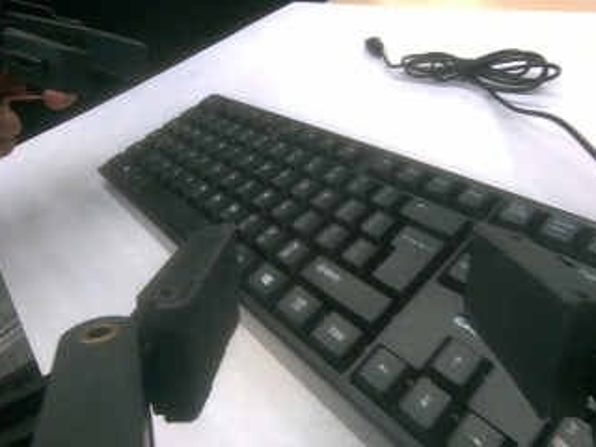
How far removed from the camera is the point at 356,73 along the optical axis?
38.6 centimetres

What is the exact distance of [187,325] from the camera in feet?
0.220

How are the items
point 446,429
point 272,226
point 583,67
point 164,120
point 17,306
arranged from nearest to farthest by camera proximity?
point 446,429 < point 272,226 < point 17,306 < point 583,67 < point 164,120

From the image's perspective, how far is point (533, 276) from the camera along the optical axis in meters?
0.072

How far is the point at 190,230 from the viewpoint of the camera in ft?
0.809

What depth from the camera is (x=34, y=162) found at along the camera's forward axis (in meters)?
0.430

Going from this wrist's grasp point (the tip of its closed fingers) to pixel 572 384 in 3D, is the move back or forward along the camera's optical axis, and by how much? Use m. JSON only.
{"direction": "back", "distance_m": 0.045}

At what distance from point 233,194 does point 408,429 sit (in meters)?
0.171

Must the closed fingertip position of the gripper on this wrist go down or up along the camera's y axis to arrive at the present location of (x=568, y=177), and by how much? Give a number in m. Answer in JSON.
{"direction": "up", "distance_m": 0.032}

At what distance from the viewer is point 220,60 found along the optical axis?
51.7 cm

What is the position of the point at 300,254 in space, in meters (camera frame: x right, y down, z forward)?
(0.002, 0.015, 0.203)

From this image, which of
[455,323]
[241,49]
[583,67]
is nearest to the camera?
[455,323]

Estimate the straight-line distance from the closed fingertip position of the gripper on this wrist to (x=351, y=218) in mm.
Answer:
100

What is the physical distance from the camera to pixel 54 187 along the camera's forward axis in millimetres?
374

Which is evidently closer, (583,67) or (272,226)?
(272,226)

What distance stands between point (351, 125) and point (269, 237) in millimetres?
144

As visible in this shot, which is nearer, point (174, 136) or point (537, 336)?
point (537, 336)

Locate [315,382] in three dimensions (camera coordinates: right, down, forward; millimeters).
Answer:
(8, 69, 174)

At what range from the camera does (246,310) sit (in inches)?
7.80

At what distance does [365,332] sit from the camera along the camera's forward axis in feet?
0.546

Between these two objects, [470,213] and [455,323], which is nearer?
[455,323]

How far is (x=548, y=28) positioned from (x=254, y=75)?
291mm

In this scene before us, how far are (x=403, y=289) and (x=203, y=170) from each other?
6.89 inches

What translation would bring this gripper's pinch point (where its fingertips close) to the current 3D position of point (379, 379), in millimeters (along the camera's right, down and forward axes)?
(16, 51, 36)

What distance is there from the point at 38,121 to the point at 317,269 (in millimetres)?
463

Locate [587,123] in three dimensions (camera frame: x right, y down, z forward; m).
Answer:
(0.183, -0.063, 0.246)

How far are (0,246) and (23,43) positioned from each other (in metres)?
0.182
